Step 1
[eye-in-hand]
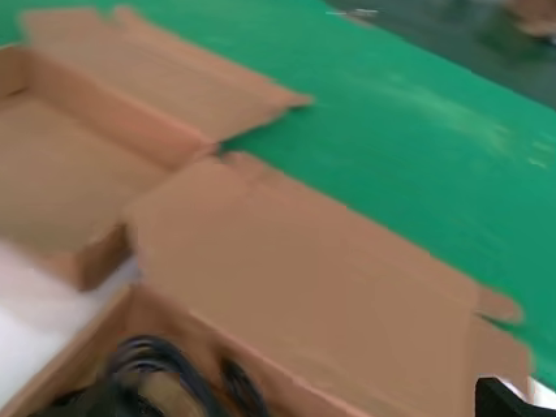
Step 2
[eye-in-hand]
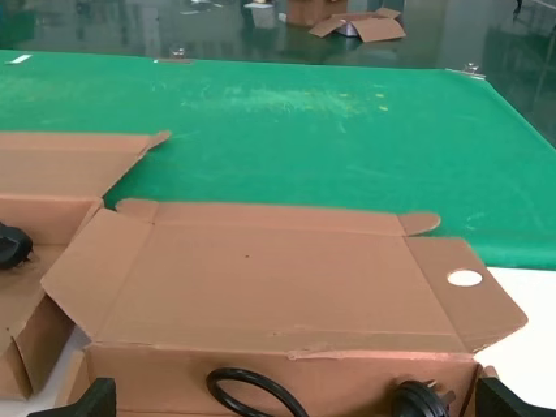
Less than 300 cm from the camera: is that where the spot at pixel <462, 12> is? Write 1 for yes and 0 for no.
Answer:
0
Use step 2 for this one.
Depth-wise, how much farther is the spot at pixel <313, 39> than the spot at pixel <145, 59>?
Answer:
about 263.8 cm
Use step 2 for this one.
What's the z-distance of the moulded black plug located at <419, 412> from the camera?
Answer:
about 29.4 cm
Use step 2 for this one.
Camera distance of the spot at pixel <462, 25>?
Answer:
about 399.1 cm
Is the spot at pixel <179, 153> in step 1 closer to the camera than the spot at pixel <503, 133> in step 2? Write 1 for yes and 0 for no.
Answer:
1
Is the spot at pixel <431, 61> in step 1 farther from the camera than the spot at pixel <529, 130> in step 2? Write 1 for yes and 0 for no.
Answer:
1
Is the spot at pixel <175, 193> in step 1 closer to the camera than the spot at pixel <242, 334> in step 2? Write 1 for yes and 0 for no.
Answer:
0
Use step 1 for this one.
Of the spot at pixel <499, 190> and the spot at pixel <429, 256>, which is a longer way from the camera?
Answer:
the spot at pixel <499, 190>
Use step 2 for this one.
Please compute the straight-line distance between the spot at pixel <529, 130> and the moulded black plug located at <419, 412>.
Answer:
about 52.9 cm
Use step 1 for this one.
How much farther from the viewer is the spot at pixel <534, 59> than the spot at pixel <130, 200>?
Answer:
about 252.5 cm
